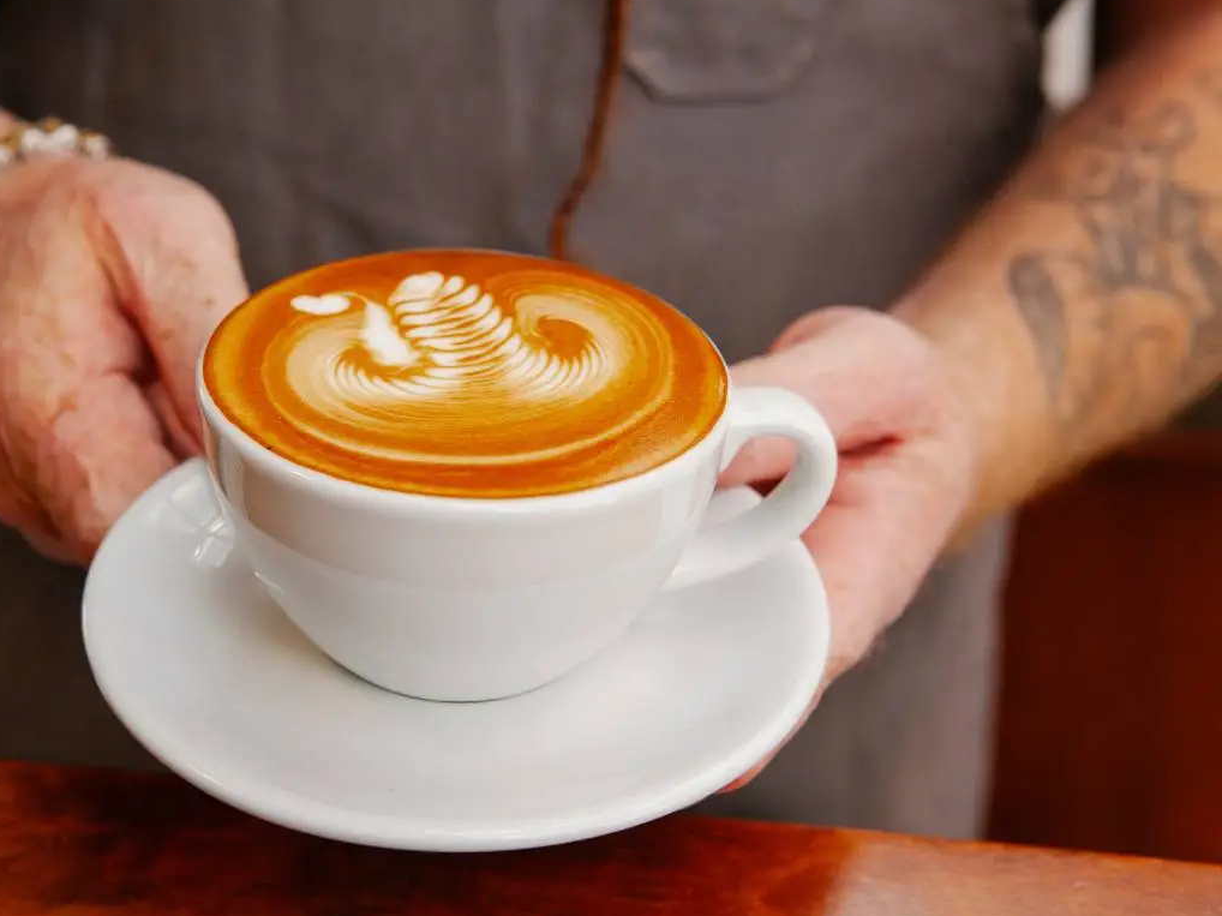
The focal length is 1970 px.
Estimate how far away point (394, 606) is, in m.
0.387
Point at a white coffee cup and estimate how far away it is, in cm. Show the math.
Pixel: (504, 554)
Edge pixels: (263, 579), (820, 510)
Apparent span = √((820 - 263)² + (579 - 510)²) = 561 px
Actual span ≈ 11.1 cm
Depth = focal length × actual span / apparent span = 1970 × 11.1 / 561 = 39.0 cm
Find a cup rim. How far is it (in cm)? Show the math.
Pixel: (460, 502)
Edge pixels: (205, 419), (719, 441)
Apparent span = √((719 - 205)² + (441 - 419)²) = 514 px
Actual span ≈ 9.8 cm
Depth = focal length × actual span / apparent span = 1970 × 9.8 / 514 = 37.6 cm
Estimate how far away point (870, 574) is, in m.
0.459
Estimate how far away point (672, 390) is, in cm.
40.8
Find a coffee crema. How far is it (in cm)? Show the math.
Pixel: (466, 375)
Edge pixels: (207, 361), (725, 388)
Apparent span = √((725 - 207)² + (388 - 361)²) = 519 px
Actual span ≈ 10.9 cm
Depth = focal length × actual span / apparent span = 1970 × 10.9 / 519 = 41.4 cm
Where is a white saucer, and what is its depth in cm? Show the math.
Pixel: (411, 748)
Edge pixels: (94, 668), (791, 725)
Apparent span = √((791 - 94)² + (725 - 668)²) = 699 px
Actual span ≈ 14.3 cm
Depth = focal length × actual span / apparent span = 1970 × 14.3 / 699 = 40.3 cm
